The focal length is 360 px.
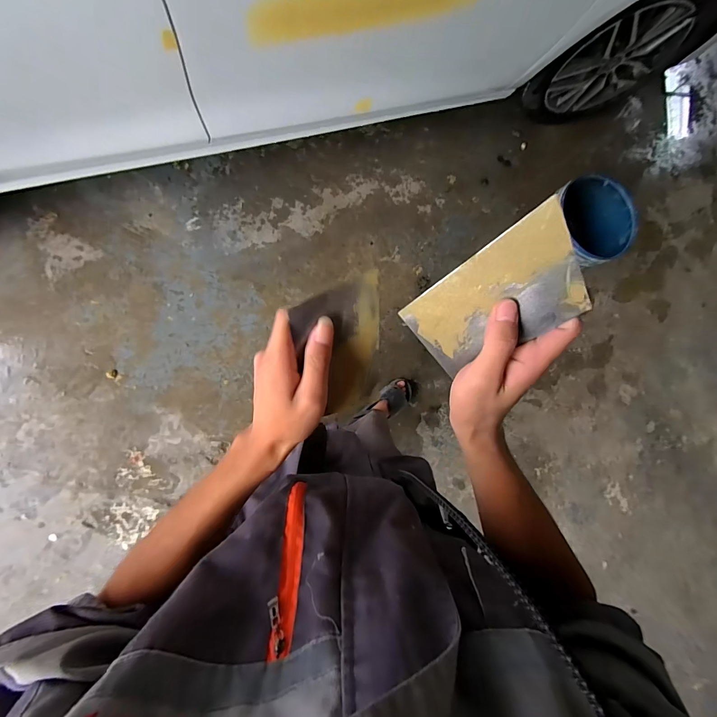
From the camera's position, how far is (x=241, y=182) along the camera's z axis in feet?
4.294

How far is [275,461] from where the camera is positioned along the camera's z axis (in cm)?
30.3

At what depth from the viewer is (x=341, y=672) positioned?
17.9cm

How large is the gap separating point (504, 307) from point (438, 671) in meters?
0.209

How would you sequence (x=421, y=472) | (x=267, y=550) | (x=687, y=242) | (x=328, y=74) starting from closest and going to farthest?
(x=267, y=550) < (x=421, y=472) < (x=328, y=74) < (x=687, y=242)

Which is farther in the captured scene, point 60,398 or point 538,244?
point 60,398

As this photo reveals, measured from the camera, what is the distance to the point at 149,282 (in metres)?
1.242

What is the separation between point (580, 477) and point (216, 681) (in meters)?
1.616

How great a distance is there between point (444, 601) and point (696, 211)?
2.108 metres

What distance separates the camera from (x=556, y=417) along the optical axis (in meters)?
1.455

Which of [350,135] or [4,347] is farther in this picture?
[350,135]

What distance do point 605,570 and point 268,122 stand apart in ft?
6.382

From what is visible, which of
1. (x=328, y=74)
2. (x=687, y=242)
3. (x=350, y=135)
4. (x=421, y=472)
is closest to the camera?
(x=421, y=472)

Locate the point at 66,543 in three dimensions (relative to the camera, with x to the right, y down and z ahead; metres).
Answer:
(-0.945, 0.599, 1.156)

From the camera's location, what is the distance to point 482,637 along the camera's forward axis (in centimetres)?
19.5

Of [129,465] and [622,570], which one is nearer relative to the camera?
[129,465]

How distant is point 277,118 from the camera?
105.6 cm

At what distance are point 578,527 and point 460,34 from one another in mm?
1704

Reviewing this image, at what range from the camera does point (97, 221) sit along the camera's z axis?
1220 mm

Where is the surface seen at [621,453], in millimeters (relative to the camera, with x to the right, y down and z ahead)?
(1080, 390, 1464)

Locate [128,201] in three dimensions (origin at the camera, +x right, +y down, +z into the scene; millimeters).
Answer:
(-788, -539, 1225)

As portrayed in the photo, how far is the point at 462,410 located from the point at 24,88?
125.6 cm

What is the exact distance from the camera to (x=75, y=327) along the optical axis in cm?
118.5
